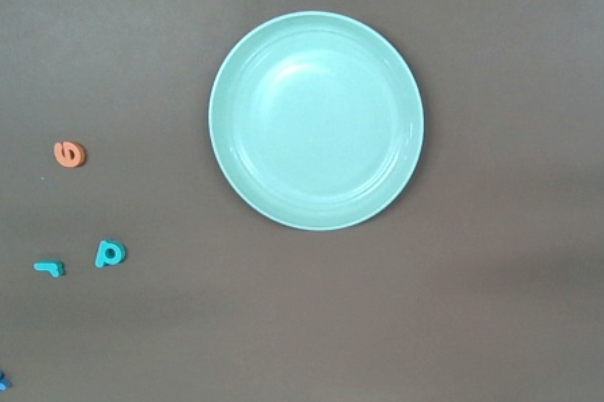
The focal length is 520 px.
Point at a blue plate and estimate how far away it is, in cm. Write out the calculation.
Position in the image: (318, 113)
Edges: (316, 12), (316, 229)
Apparent size = 229 - 12 = 217 px
True size ≈ 19.8 cm
Distance from the camera = focal length · true size / apparent size = 520 · 19.8 / 217 = 47.4 cm
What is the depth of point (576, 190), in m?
0.519
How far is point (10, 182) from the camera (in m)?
0.526
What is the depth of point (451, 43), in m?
0.478
